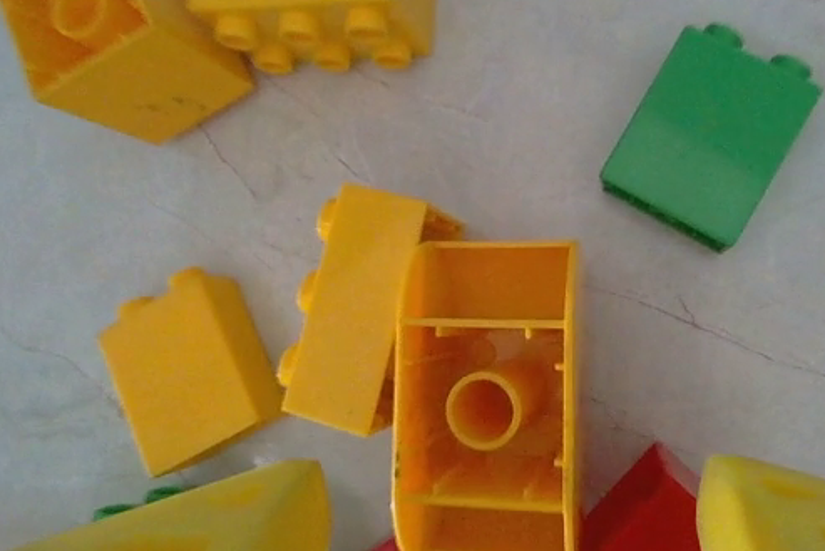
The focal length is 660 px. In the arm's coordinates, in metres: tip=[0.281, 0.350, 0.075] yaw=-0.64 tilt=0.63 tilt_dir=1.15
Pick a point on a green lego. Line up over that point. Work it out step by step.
Green lego: at (710, 134)
Where the gripper would land: (534, 460)
Error right in the picture: about 0.036 m
Error up in the picture: about 0.063 m
Picture right, in the arm's axes = (cos(yaw), sin(yaw)) = (cos(-0.64), sin(-0.64)) = (0.802, -0.597)
Picture up, in the arm's axes = (-sin(yaw), cos(yaw)) = (0.597, 0.802)
Move = error right * picture right + error up * picture up = 0.036 * (0.802, -0.597) + 0.063 * (0.597, 0.802) = (0.066, 0.029) m
New position = tip + move = (0.281, 0.350) + (0.066, 0.029) = (0.347, 0.379) m
Distance to move = sqrt(0.066^2 + 0.029^2) = 0.072 m
Already lined up (within 0.02 m)? 0.072 >= 0.02, so no
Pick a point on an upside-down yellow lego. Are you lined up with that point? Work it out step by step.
Upside-down yellow lego: at (484, 402)
Where the gripper would land: (534, 460)
Error right in the picture: about -0.009 m
Error up in the picture: about 0.011 m
Picture right, in the arm's axes = (cos(yaw), sin(yaw)) = (cos(-0.64), sin(-0.64)) = (0.802, -0.597)
Picture up, in the arm's axes = (-sin(yaw), cos(yaw)) = (0.597, 0.802)
Move = error right * picture right + error up * picture up = -0.009 * (0.802, -0.597) + 0.011 * (0.597, 0.802) = (-0.001, 0.014) m
New position = tip + move = (0.281, 0.350) + (-0.001, 0.014) = (0.280, 0.364) m
Distance to move = sqrt((-0.001)^2 + 0.014^2) = 0.014 m
Lined up (within 0.02 m)? 0.014 < 0.02, so yes
